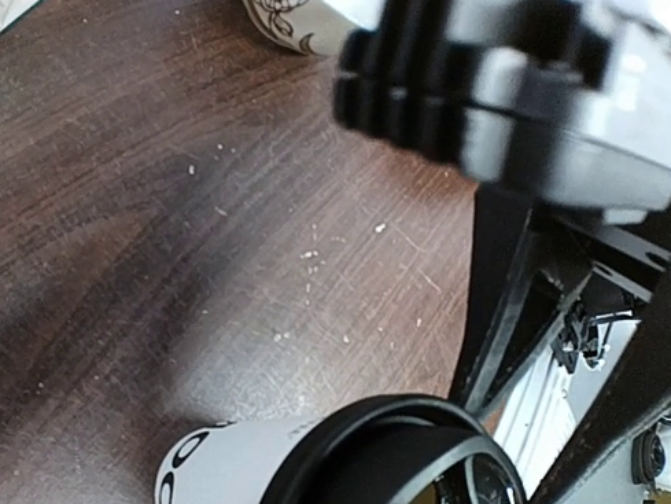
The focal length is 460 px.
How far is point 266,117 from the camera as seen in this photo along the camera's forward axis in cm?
24.9

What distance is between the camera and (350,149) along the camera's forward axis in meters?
0.286

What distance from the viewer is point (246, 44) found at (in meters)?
0.252

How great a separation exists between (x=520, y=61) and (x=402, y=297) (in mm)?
250

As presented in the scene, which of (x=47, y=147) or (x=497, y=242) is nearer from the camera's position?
(x=497, y=242)

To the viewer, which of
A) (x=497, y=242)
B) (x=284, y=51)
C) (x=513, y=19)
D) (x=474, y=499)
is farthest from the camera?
(x=284, y=51)

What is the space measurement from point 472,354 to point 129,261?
0.139 meters

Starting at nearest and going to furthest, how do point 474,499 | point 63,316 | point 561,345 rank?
1. point 474,499
2. point 63,316
3. point 561,345

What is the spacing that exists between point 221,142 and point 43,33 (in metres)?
0.107

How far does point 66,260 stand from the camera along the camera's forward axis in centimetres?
16.2

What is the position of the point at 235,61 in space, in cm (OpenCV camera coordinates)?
(-5.6, -10.9, 24.3)

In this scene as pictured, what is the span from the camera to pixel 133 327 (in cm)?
17.4

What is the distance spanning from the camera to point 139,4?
21.0cm

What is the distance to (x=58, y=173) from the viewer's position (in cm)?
16.7

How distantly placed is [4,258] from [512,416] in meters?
0.360

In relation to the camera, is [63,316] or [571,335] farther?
[571,335]

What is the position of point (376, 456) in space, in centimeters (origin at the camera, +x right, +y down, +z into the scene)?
(0.9, 4.3, 9.0)

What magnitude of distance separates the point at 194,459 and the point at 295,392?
84 mm

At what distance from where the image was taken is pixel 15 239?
0.150 m

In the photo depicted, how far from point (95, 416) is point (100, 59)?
161 mm

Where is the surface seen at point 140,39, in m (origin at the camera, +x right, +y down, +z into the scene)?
(-0.098, -0.111, 0.206)

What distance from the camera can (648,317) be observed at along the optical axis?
87 millimetres

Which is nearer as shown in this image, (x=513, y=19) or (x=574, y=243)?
(x=513, y=19)
